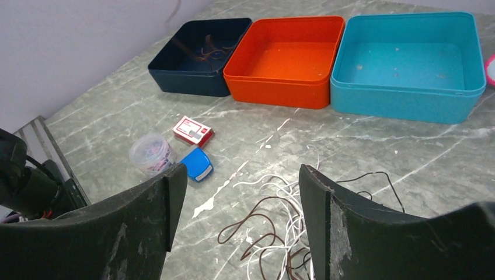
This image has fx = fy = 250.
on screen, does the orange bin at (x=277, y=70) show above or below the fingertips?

above

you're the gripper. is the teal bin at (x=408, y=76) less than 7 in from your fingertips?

no

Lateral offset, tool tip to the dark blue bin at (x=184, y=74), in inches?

4.8 in left

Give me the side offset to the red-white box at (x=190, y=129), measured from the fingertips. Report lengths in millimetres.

103 mm left

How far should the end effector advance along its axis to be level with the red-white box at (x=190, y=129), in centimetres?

21.3 cm

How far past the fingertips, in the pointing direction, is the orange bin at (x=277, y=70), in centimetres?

34.5 cm

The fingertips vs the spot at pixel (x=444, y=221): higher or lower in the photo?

higher

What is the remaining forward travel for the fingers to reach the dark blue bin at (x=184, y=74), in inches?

12.6 in

